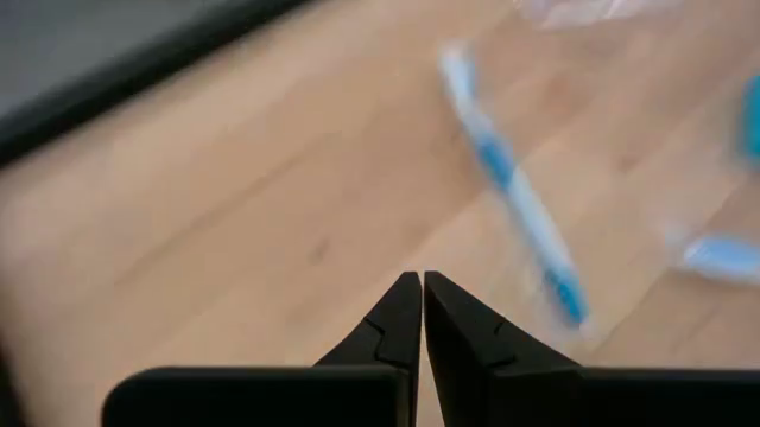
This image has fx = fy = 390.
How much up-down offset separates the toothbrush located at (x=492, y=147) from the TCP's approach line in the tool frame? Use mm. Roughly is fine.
17 millimeters up.
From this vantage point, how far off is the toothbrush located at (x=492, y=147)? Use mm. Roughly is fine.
225 millimeters.
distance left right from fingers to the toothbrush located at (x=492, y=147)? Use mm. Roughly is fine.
53 millimeters right.
